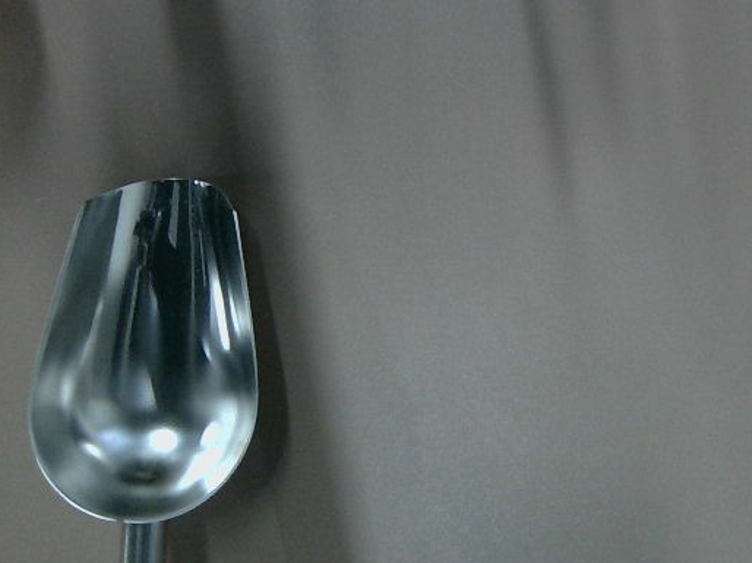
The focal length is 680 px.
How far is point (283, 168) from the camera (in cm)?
32.3
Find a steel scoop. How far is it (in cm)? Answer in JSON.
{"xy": [144, 404], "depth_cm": 29.8}
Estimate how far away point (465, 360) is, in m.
0.334
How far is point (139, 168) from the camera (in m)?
0.321
